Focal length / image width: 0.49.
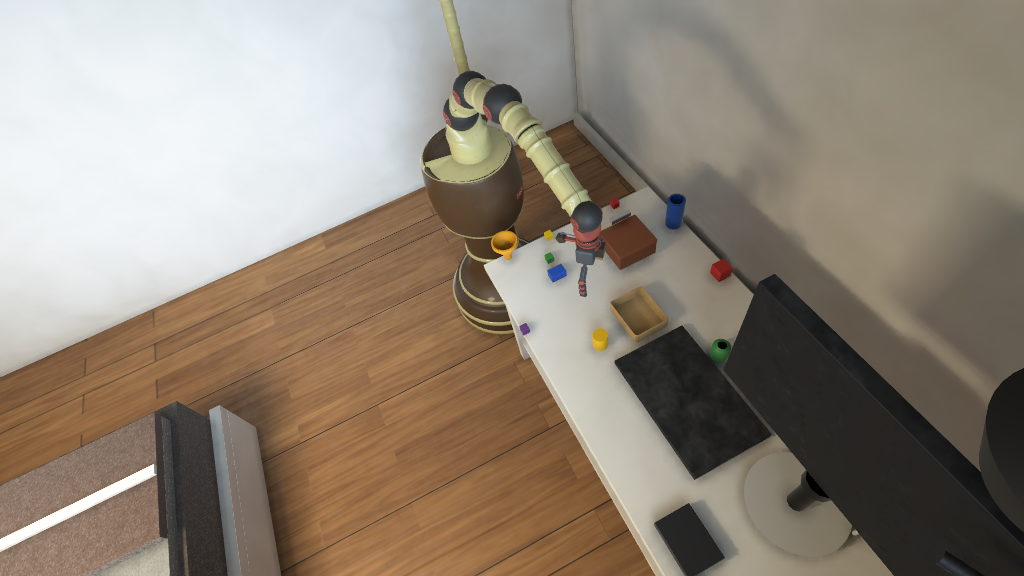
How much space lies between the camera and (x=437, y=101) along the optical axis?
3.01 meters

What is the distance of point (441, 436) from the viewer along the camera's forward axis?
7.976 feet

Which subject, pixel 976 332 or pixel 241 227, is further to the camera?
pixel 241 227

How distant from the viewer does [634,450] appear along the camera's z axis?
1536mm

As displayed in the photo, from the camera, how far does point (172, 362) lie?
292.7cm

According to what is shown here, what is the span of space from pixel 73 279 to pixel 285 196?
1.19 metres

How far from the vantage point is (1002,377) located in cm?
153.9

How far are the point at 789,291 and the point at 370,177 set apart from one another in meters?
2.68

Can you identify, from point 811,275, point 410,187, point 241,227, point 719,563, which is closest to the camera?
point 719,563

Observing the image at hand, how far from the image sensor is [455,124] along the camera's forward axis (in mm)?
1833

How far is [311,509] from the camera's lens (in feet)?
7.66

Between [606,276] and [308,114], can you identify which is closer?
[606,276]

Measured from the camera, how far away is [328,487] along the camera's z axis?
237.9 cm

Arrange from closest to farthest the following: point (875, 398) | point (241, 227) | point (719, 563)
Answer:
point (875, 398)
point (719, 563)
point (241, 227)

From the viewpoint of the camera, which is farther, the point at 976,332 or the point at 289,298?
the point at 289,298

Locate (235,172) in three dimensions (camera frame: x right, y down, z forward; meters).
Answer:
(-1.490, -0.622, 2.791)

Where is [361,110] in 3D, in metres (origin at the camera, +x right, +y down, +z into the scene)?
(-0.828, -0.976, 2.850)

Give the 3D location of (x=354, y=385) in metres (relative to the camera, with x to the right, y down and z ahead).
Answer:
(-0.808, 0.500, 2.658)

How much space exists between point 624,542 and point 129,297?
3037mm

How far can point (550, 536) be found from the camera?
2118 mm

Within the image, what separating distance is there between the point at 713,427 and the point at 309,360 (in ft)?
6.91

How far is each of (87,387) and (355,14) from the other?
2530mm

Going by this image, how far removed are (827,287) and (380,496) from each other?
6.827ft
